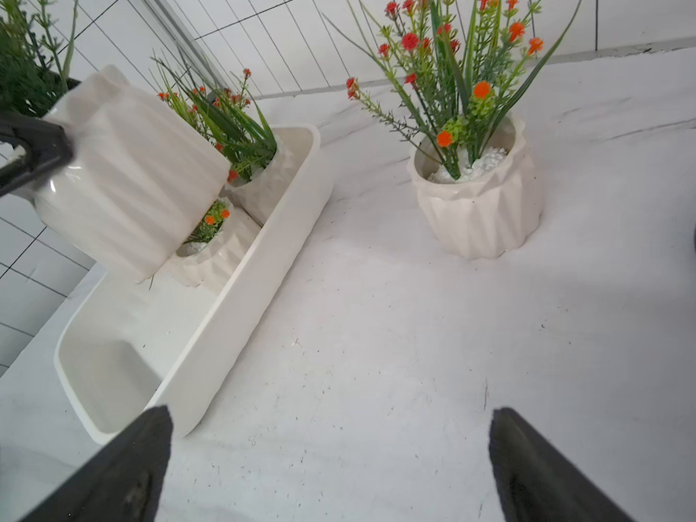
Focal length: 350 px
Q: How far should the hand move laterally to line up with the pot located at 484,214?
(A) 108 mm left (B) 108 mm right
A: B
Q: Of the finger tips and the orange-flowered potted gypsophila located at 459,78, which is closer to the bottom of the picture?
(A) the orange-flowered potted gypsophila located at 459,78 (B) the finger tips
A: B
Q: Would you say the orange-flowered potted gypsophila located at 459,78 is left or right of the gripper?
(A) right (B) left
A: A
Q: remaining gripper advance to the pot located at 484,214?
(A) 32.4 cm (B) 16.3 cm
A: B
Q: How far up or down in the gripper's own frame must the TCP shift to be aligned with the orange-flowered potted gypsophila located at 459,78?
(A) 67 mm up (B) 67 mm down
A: A
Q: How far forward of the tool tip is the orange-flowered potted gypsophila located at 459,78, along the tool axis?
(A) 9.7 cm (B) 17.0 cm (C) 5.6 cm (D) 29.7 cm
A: B
